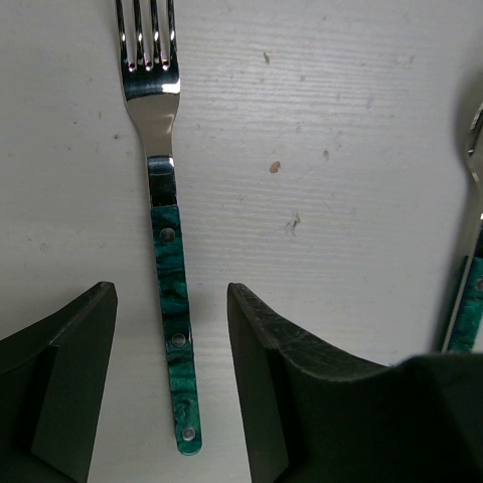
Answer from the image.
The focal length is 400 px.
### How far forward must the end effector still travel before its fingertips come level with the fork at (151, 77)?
About 3.0 inches.

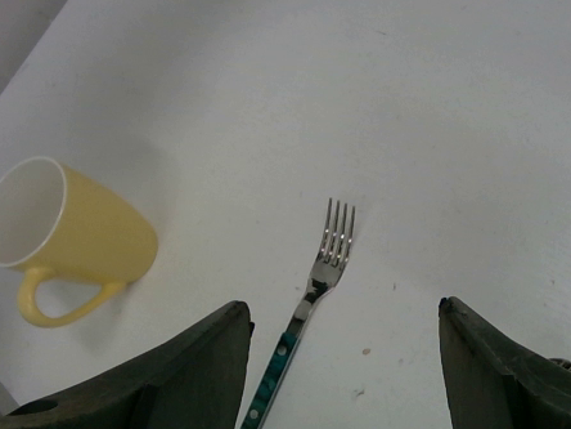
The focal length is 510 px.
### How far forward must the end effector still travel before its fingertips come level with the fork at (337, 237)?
About 6.2 inches.

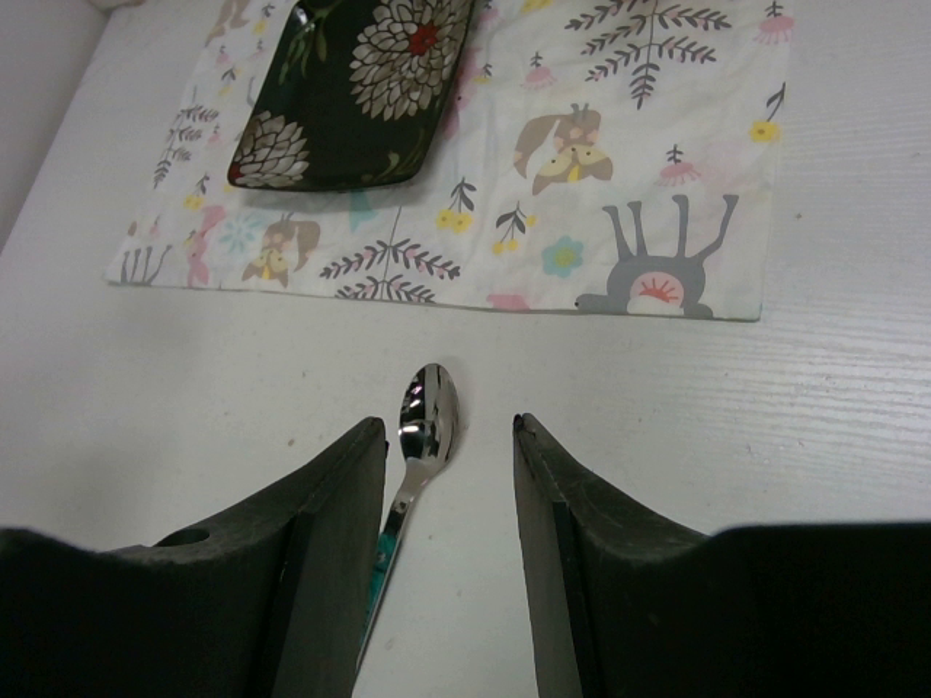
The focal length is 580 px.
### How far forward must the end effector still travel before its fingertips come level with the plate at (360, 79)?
About 15.0 inches.

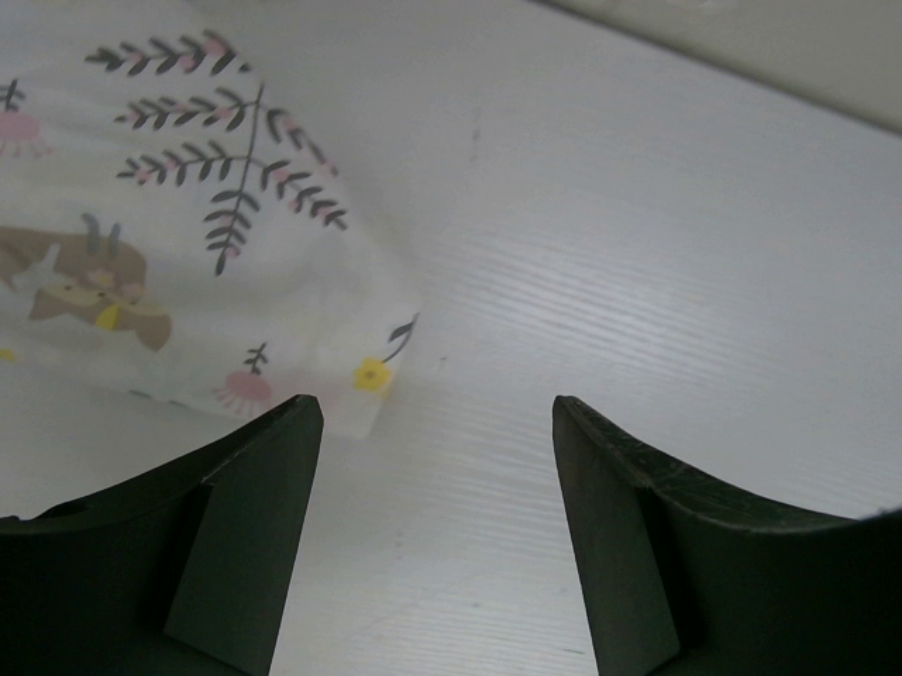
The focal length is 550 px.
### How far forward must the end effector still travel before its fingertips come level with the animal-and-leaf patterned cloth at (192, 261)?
About 2.6 inches.

